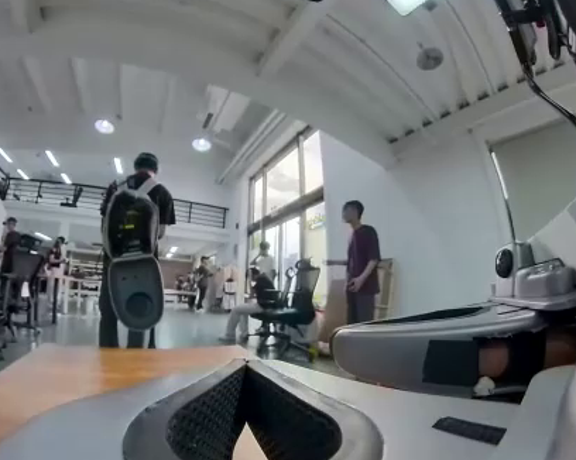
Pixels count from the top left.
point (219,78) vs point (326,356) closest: Point (219,78)
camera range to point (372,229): 223 cm
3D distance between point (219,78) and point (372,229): 196 cm
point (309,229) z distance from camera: 442 cm
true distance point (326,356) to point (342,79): 297 cm
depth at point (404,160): 267 cm
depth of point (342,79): 183 cm
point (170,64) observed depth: 124 cm
